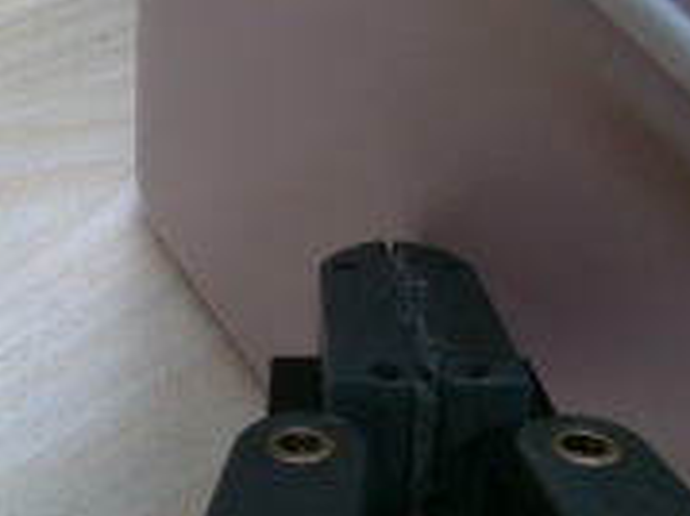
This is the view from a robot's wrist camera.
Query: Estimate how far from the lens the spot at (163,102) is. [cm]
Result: 16.6
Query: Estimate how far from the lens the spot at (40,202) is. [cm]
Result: 18.9
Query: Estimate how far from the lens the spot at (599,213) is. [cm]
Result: 8.3
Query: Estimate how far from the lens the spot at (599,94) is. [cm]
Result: 7.7
